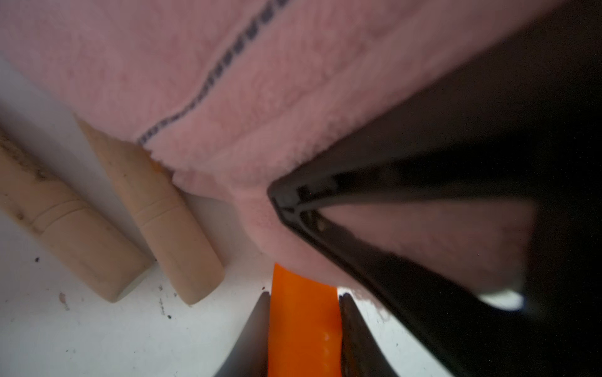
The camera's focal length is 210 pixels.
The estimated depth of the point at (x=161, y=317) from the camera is 126 mm.
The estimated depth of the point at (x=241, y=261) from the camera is 127 mm.
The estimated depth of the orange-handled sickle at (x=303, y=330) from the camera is 71 mm.
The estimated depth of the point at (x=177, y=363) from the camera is 129 mm.
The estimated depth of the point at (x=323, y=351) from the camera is 70 mm.
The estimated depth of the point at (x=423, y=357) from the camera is 138 mm.
